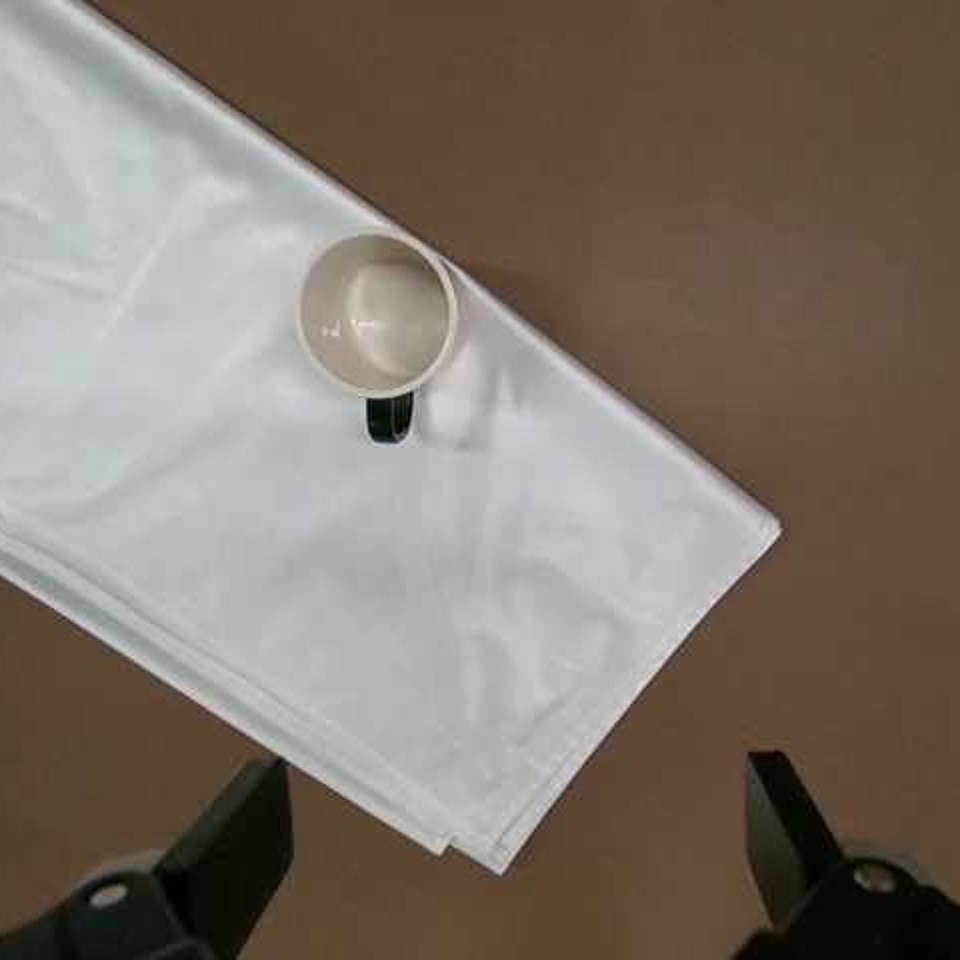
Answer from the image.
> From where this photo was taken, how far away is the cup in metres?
0.519 metres
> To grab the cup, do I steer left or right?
Left
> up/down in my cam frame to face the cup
Up
